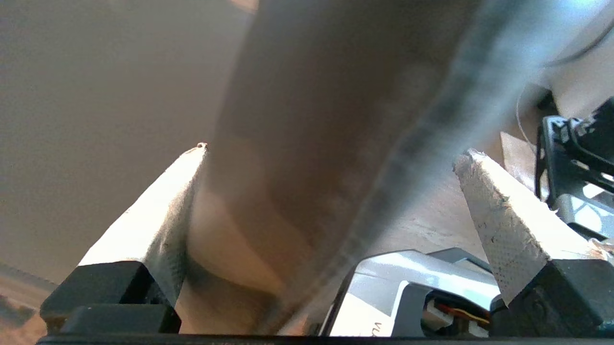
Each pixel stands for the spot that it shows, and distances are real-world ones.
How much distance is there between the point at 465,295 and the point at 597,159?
0.33 meters

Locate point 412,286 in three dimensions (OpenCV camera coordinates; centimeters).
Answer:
(19.7, 21.0, 59.7)

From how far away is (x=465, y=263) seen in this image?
2.251 ft

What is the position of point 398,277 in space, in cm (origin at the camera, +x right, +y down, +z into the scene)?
(17.2, 19.3, 60.3)

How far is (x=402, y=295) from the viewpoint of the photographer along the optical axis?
0.58m

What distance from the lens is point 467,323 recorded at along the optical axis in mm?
622

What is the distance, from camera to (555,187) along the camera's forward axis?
16.13 inches

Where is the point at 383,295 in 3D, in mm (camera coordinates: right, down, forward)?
(137, 218, 574)

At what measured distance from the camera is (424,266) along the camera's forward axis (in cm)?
63.0

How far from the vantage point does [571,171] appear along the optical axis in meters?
0.43

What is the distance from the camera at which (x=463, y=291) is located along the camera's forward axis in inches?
24.10

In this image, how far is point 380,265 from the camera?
608 mm

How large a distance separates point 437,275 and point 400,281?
86 millimetres

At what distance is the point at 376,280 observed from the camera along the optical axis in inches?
23.17
